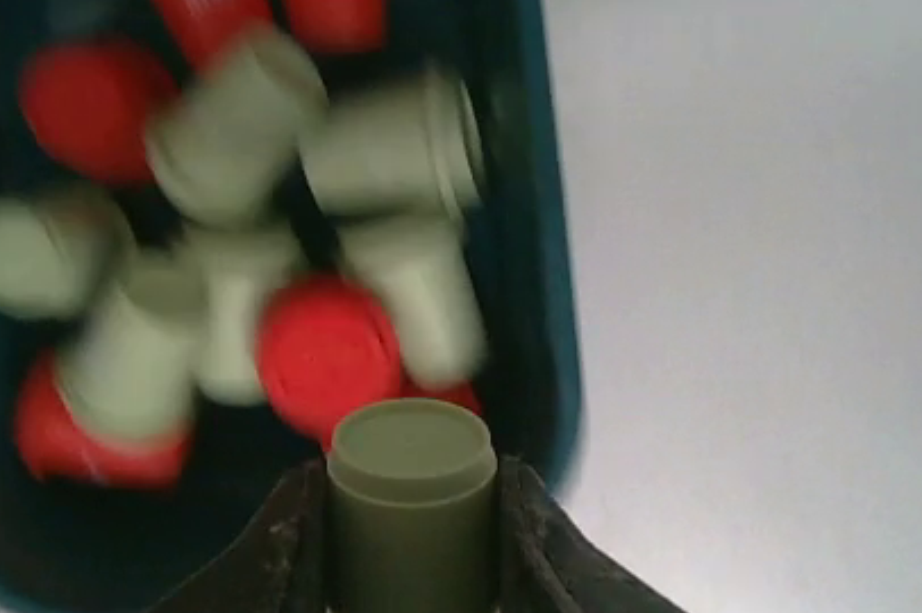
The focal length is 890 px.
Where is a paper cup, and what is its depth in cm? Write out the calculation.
Location: (223, 144)
Endpoints: (171, 201), (317, 68)
Apparent size = sqrt((317 - 171)^2 + (201 - 68)^2) = 197 px
Physical size ≈ 4.9 cm
Depth = focal length * physical size / apparent size = 890 * 4.9 / 197 = 22.1 cm
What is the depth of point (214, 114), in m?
0.216
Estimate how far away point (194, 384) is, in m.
0.236
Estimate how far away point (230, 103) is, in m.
0.215
